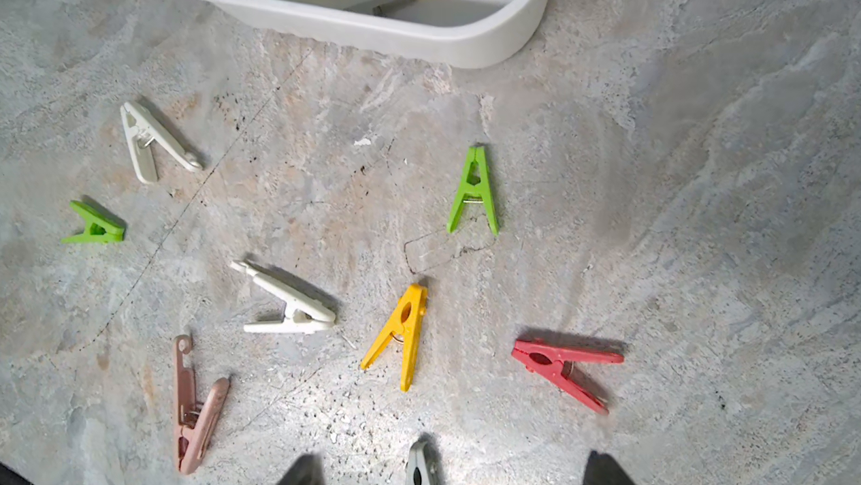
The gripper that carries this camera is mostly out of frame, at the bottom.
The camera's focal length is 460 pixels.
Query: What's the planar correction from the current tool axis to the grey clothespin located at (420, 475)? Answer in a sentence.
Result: The alignment correction needed for the grey clothespin located at (420, 475) in the end effector's frame is 1.4 cm to the left and 14.9 cm down.
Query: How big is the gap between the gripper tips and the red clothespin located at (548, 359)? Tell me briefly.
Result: Around 16.4 cm to the red clothespin located at (548, 359).
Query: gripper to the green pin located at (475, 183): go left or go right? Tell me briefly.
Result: Hmm, right.
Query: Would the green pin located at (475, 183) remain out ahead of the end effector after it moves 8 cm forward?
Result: Yep
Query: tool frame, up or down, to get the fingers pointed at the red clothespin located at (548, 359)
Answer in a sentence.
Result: For pointing at the red clothespin located at (548, 359), the required vertical shift in gripper coordinates is down.
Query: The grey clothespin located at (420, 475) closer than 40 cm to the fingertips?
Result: Yep
